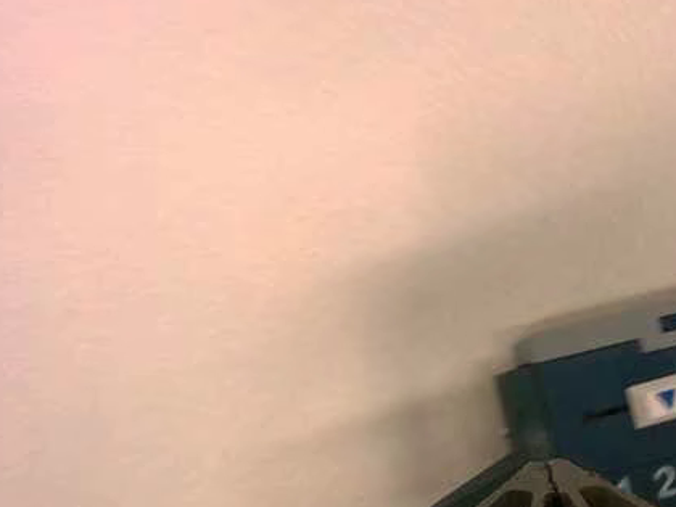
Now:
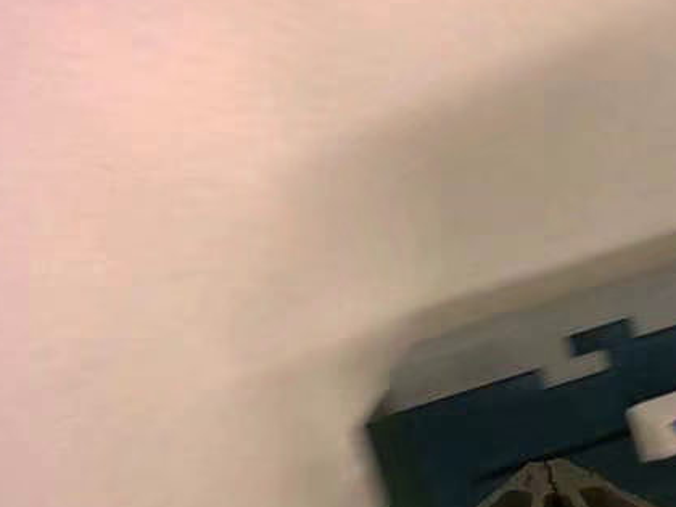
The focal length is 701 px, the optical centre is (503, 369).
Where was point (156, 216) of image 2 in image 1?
[325, 238]
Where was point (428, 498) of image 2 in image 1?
[555, 428]
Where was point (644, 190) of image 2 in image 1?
out of view
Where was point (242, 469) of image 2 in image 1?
[368, 440]
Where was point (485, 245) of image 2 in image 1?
[574, 276]
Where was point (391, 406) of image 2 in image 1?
[531, 360]
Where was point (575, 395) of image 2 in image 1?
[664, 359]
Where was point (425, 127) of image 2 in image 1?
[534, 186]
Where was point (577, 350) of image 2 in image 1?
[664, 328]
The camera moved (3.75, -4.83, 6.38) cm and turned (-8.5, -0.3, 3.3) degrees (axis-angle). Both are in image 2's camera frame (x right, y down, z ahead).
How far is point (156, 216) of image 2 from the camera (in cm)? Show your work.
Match in image 1: (325, 238)
Lens distortion: small
Corrected for the turn = (325, 238) rotated by (8.5, 0.3, -3.3) degrees = (311, 138)
Shift in x = 311 - 156 = 155 px
Pixels from centre = 311 - 503 = -192 px
Depth = (focal length * move right - pixels from centre * move ahead) / shift = (701 * 3.75 - (-192) * 6.38) / 155 = (2628.75 - (-1224.96)) / 155 = 3853.71 / 155 = 24.9 cm
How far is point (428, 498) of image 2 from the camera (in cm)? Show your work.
Match in image 1: (555, 428)
Lens distortion: small
Corrected for the turn = (555, 428) rotated by (8.5, 0.3, -3.3) degrees = (559, 321)
Shift in y = 321 - 498 = -177 px
Pixels from centre = 321 - 369 = -48 px
Depth = (focal length * move down - pixels from centre * move ahead) / shift = (701 * (-4.83) - (-48) * 6.38) / (-177) = (-3385.83 - (-306.24)) / (-177) = -3079.59 / (-177) = 17.4 cm
